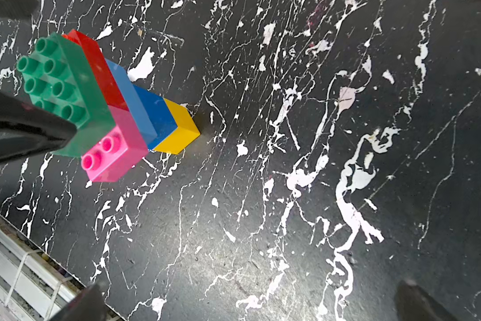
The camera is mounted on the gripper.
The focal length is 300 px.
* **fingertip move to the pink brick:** left: 8 cm, up: 0 cm and forward: 9 cm
